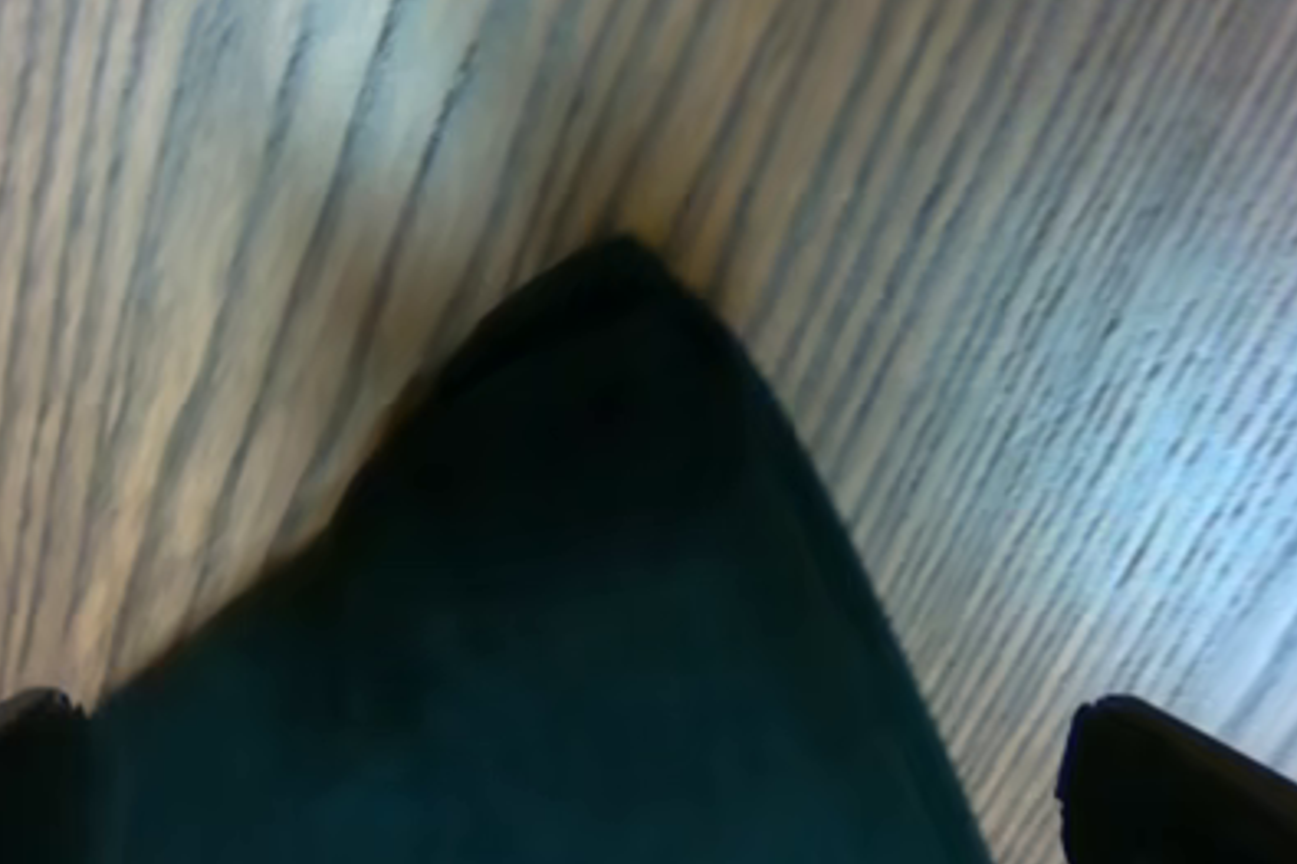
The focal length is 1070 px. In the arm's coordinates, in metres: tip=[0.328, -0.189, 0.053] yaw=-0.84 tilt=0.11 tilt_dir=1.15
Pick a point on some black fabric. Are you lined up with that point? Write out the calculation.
Black fabric: pixel (536, 730)
Where the gripper would land: (595, 467)
Error right in the picture ≈ -0.009 m
Error up in the picture ≈ -0.046 m
Picture right, in the arm's axes = (cos(yaw), sin(yaw)) = (cos(-0.84), sin(-0.84)) = (0.667, -0.745)
Picture up, in the arm's axes = (-sin(yaw), cos(yaw)) = (0.745, 0.667)
Move = error right × picture right + error up × picture up = -0.009 × (0.667, -0.745) + (-0.046) × (0.745, 0.667) = (-0.040, -0.024) m
New position = tip + move = (0.328, -0.189) + (-0.040, -0.024) = (0.288, -0.213) m
Distance to move = √((-0.040)² + (-0.024)²) = 0.047 m
Lined up (within 0.02 m)? 0.047 ≥ 0.02, so no
